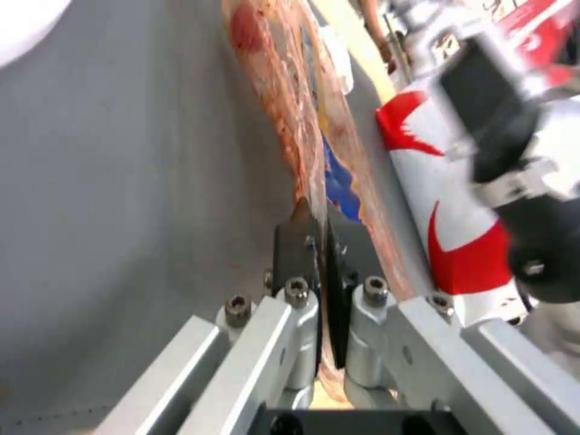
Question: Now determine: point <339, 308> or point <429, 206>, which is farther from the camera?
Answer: Point <429, 206>.

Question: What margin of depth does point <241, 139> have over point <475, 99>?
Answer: 0.050 m.

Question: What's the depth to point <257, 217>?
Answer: 0.179 m.

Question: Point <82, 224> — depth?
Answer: 0.105 m.

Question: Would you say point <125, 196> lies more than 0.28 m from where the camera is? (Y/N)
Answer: N.

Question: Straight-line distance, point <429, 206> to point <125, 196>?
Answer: 0.403 m.

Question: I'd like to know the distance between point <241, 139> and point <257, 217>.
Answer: 0.042 m.

